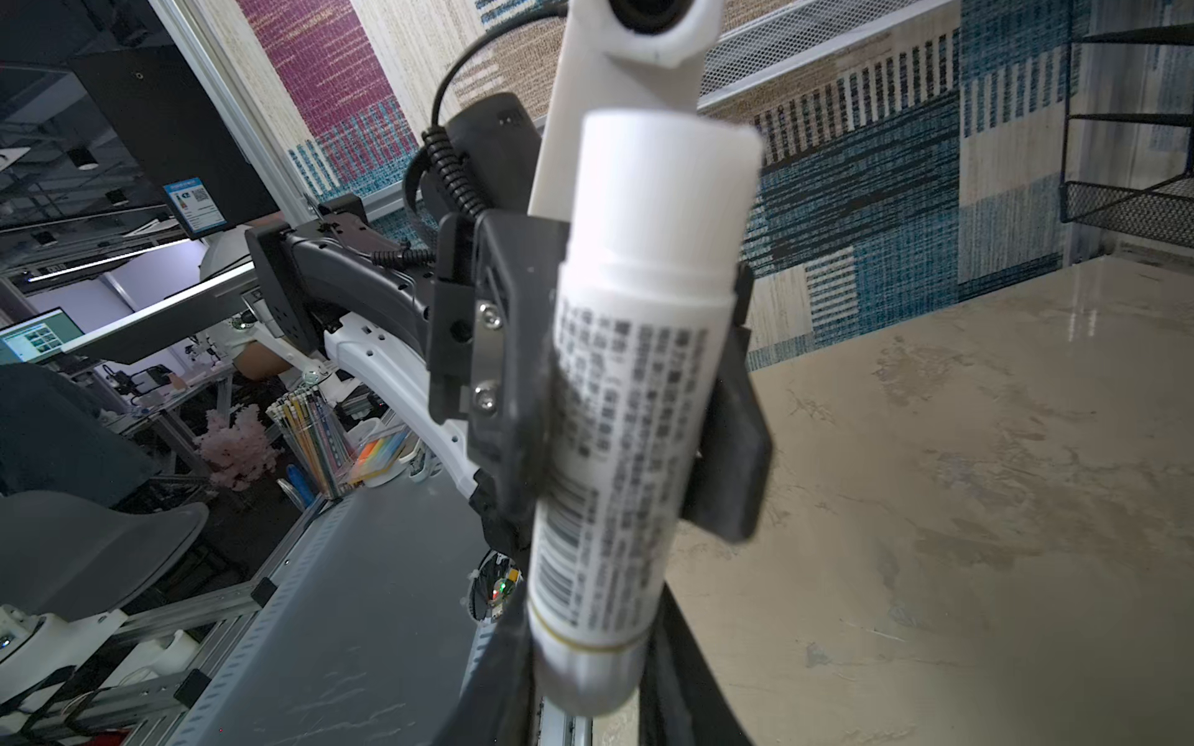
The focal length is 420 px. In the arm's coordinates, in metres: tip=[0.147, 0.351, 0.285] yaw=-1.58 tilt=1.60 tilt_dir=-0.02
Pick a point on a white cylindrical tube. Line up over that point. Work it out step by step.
White cylindrical tube: pixel (669, 169)
Spot straight below the gripper: below the picture
Error right in the picture ≈ 0.037 m
Error up in the picture ≈ -0.011 m (measured in the arm's xy plane; from this camera angle, the point appears above the landing spot)
Picture right, in the arm's axes = (cos(yaw), sin(yaw)) = (cos(-1.58), sin(-1.58)) = (-0.009, -1.000)
Picture up, in the arm's axes = (-sin(yaw), cos(yaw)) = (1.000, -0.009)
Move = error right × picture right + error up × picture up = 0.037 × (-0.009, -1.000) + (-0.011) × (1.000, -0.009) = (-0.011, -0.037) m
Target = tip + move = (0.147, 0.351) + (-0.011, -0.037) = (0.136, 0.314) m
Distance to move = √((-0.011)² + (-0.037)²) = 0.039 m
Lined up before moving (within 0.02 m)? 0.039 ≥ 0.02, so no
